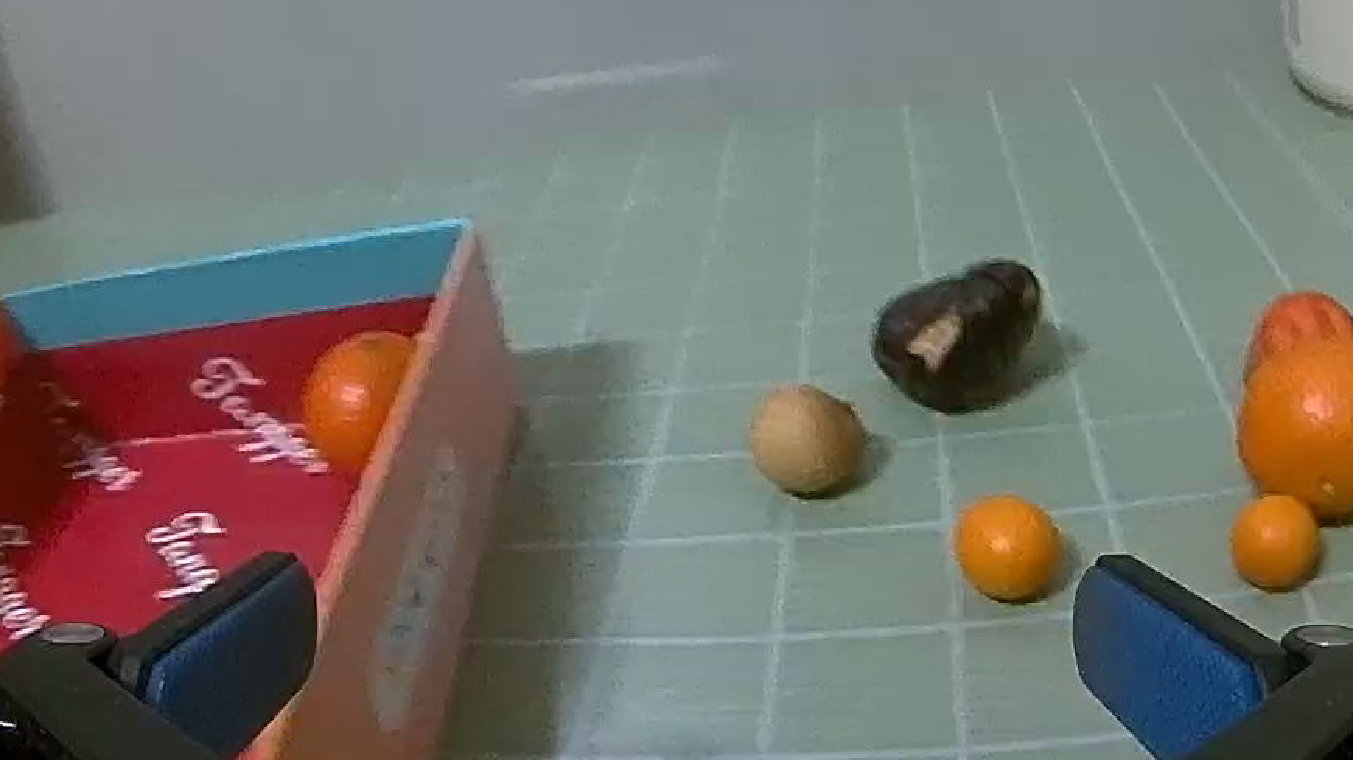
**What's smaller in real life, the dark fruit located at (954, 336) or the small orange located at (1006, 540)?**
The small orange

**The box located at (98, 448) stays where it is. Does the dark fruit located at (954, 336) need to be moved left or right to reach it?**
Left

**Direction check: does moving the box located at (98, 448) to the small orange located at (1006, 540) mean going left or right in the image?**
Right

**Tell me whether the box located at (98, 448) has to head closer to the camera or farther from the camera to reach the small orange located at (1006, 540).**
Closer

